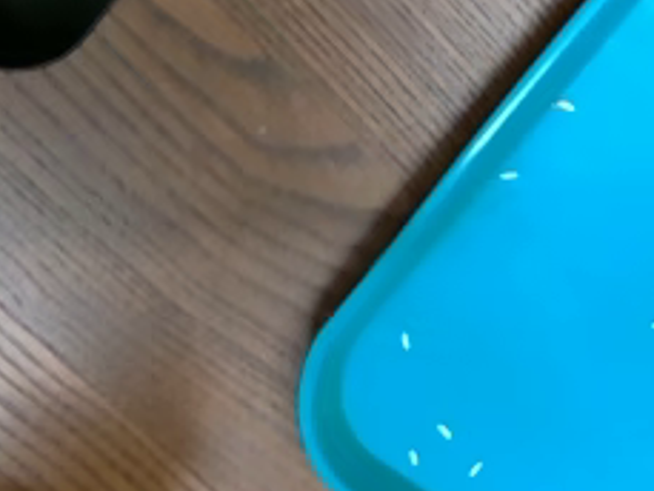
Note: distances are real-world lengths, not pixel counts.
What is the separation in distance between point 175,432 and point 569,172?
158mm

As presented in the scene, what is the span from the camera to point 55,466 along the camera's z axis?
1.064 feet

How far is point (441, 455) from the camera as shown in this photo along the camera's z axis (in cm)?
32.1

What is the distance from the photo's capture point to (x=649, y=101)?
286 mm

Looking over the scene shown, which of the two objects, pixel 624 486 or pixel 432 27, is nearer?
pixel 432 27

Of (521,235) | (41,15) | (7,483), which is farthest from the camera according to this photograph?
(7,483)

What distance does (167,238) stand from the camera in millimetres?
300

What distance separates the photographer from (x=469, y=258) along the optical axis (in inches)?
11.80

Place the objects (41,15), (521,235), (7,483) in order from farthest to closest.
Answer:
1. (7,483)
2. (521,235)
3. (41,15)

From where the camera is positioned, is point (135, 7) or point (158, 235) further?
point (158, 235)

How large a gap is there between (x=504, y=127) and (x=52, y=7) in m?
0.140

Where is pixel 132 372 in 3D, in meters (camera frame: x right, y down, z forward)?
(-0.065, 0.042, 0.315)

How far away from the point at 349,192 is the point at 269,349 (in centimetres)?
6.0

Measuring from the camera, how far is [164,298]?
0.306 meters

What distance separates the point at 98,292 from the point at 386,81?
0.380 ft

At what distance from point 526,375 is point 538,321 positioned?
0.064 ft

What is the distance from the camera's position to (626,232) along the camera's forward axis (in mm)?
298

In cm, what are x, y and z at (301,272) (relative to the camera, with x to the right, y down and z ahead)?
(-0.8, 0.8, 30.5)

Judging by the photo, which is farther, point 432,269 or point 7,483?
point 7,483

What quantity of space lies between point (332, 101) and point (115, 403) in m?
0.126

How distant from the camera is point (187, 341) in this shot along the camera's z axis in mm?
311

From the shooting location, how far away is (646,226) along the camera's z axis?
0.977 ft

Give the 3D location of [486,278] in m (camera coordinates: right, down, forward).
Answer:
(0.052, 0.010, 0.302)
